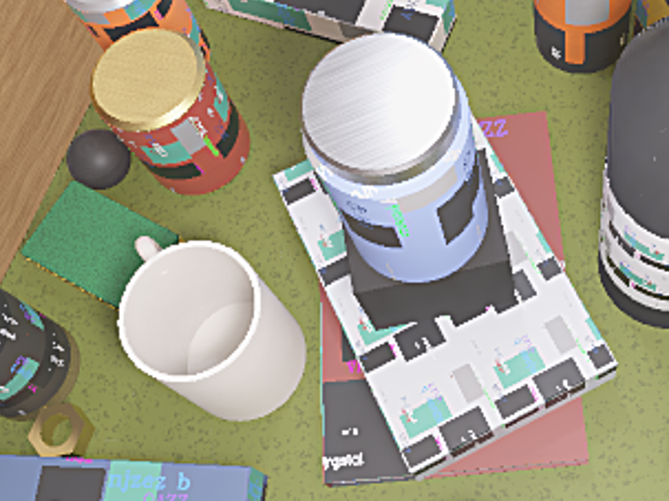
Distance from the surface at x=559, y=153 to the surface at x=202, y=73? A rough figure will do.
Measured point to point, the surface at x=202, y=73 and the surface at x=559, y=153 are 24 cm apart.
Depth of the surface at x=12, y=486 from the viewer? A rough figure will do.
From the viewpoint of this photo, the surface at x=12, y=486 is 66 cm away.
Tell me how far into the scene the surface at x=51, y=265 sits, measured from the camera. A rough figure will do.
In this image, the depth of the surface at x=51, y=265 is roughly 72 cm.
Calculate the distance from the surface at x=51, y=265 to the surface at x=321, y=248. A rough figure will do.
The vector from the surface at x=51, y=265 to the surface at x=321, y=248 has a length of 19 cm.
Please verify whether the lens is less than 30 cm from the surface at x=226, y=228.
no
Please give distance of the surface at x=12, y=486 from the surface at x=73, y=473. A rough figure will do.
distance from the surface at x=12, y=486 to the surface at x=73, y=473 is roughly 4 cm
How far from the camera would you say the surface at x=73, y=473 is? A rough figure will do.
The surface at x=73, y=473 lies at roughly 65 cm from the camera.
How far does the camera sit from the surface at x=202, y=73? A rough figure will do.
The distance between the lens and the surface at x=202, y=73 is 65 cm.
